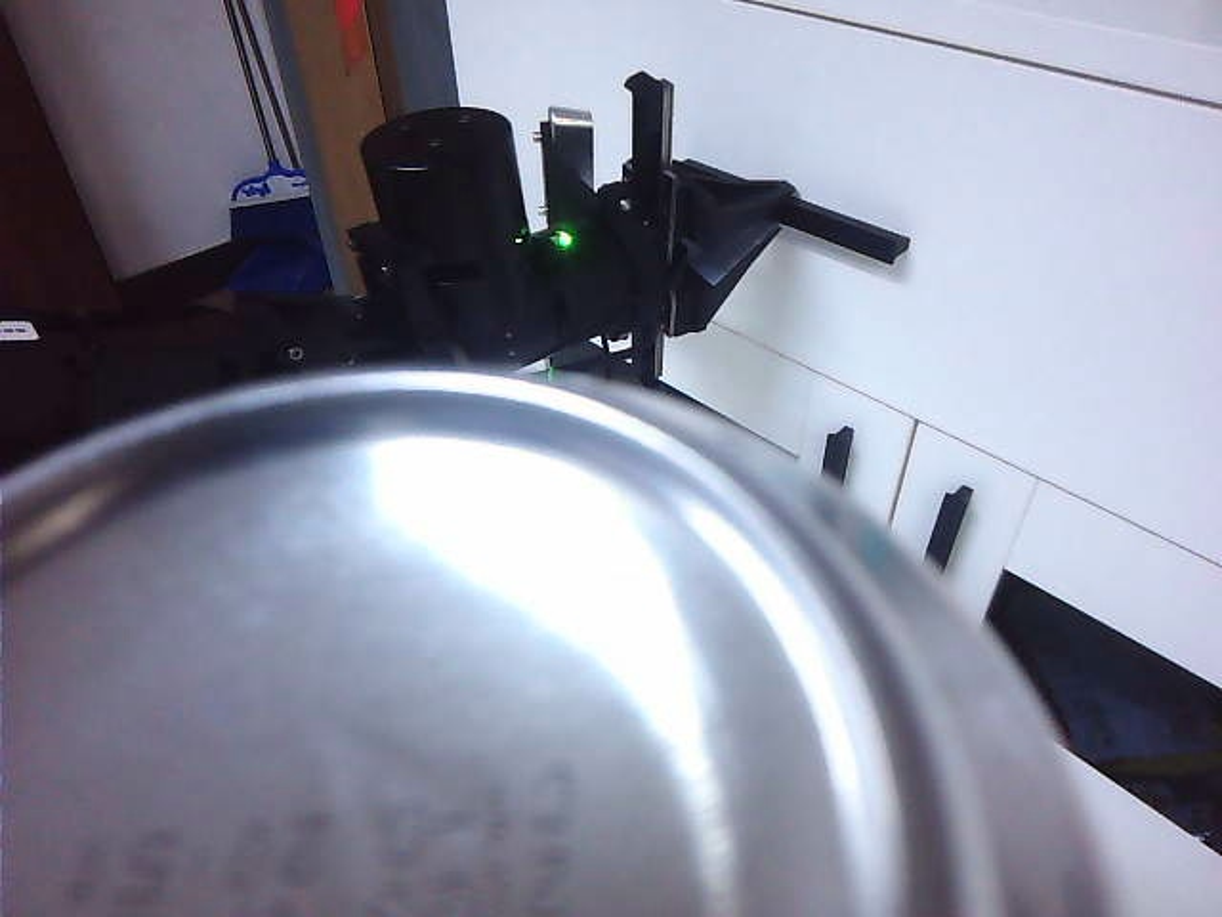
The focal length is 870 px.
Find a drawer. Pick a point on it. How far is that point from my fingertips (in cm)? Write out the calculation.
Where the fingertips would meet: pixel (540, 794), depth ≈ 9.6 cm
Drawer: pixel (944, 467), depth ≈ 49.0 cm
Ahead = object depth - fingertip depth = 49.0 - 9.6 = 39.4 cm
Right of the fingertips ≈ 19.0 cm
Down from the fingertips ≈ -3.1 cm
Straight-line distance = sqrt(ahead^2 + right^2 + down^2) = sqrt(39.4^2 + 19.0^2 + (-3.1)^2) = 43.9 cm
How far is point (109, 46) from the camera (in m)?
1.98
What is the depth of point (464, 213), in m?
0.34
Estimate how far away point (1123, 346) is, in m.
0.39
